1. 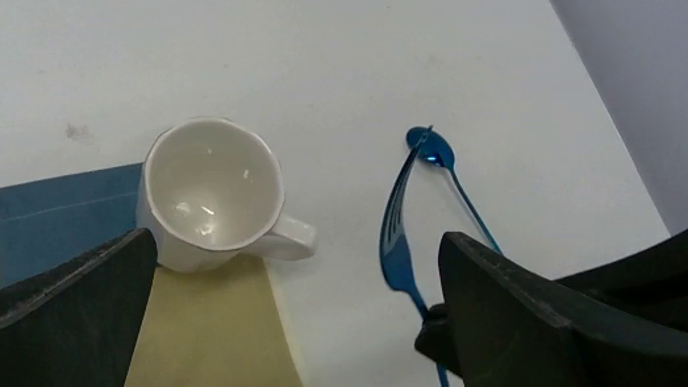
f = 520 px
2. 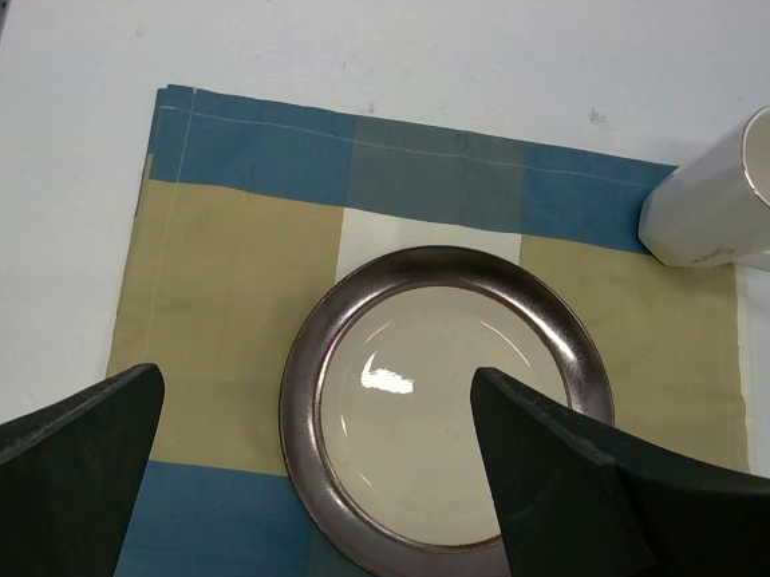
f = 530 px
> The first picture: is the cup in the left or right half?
left
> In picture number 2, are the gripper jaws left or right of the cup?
left
